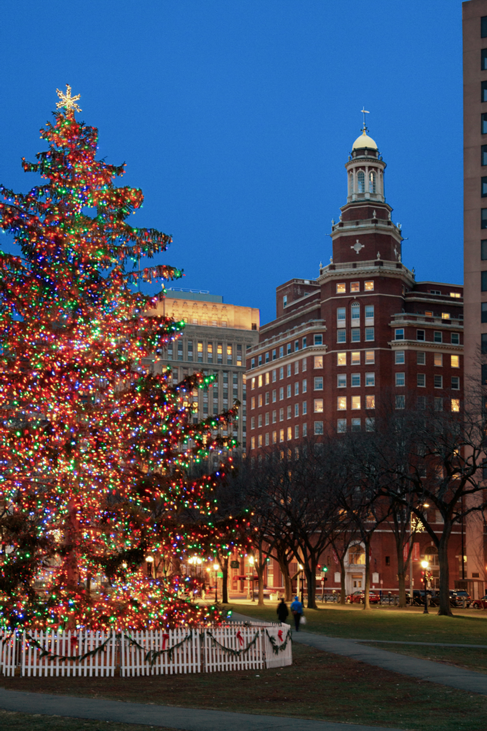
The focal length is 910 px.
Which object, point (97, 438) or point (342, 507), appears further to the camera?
point (342, 507)

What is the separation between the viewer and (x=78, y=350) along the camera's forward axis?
947 inches

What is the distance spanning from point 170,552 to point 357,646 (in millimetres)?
11374

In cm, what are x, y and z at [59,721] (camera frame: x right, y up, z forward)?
(-305, -590, 1516)

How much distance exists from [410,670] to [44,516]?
10.3 meters

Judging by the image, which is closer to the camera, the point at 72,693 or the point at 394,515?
the point at 72,693

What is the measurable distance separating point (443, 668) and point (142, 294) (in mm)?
13063

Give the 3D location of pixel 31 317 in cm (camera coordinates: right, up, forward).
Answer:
(-560, 128, 2419)

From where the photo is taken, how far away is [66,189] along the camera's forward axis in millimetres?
25938

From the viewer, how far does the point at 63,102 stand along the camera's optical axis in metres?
27.8

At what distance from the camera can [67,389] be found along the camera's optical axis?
76.5ft

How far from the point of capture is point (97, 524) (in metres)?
24.6

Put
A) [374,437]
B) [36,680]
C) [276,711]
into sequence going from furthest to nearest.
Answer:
[374,437] > [36,680] > [276,711]

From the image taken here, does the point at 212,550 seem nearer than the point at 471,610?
Yes

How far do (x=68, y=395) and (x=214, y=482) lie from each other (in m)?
4.46

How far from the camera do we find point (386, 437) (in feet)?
217

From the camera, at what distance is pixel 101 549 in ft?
82.5

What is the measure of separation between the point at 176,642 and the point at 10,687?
498cm

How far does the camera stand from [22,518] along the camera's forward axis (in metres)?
22.3

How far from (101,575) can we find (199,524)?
3.22m

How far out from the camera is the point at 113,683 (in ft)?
70.6

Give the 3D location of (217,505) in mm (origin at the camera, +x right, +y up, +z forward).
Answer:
(-746, -3943, 25750)

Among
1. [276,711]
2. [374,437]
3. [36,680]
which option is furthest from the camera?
[374,437]
